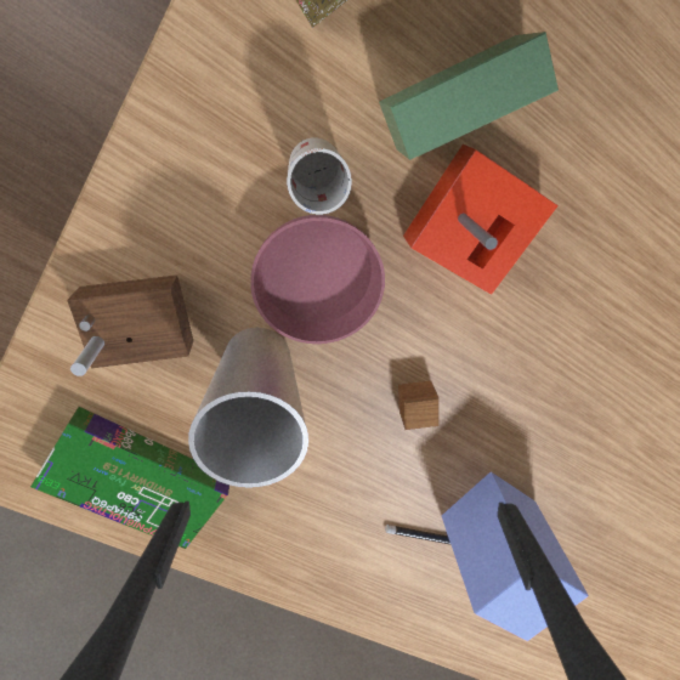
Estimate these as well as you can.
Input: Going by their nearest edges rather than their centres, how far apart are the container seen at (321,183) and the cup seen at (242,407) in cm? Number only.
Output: 10
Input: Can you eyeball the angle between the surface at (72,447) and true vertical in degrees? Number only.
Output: 90
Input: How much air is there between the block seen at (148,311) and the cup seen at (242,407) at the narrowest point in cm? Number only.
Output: 2
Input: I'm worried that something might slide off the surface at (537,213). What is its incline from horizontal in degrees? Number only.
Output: 0
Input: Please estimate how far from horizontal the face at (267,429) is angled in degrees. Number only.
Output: 84
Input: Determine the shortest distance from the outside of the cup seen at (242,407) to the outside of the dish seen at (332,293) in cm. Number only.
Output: 1
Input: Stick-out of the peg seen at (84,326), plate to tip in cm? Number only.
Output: 1
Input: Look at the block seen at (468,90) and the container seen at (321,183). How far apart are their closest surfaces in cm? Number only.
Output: 3
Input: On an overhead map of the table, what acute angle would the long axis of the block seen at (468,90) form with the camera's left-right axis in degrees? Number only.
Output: 24
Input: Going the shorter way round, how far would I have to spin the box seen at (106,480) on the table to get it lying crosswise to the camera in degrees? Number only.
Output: 36
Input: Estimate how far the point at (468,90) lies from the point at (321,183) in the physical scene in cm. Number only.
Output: 10
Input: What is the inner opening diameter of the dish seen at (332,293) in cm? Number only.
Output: 8
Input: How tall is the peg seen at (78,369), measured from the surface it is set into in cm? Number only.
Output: 4
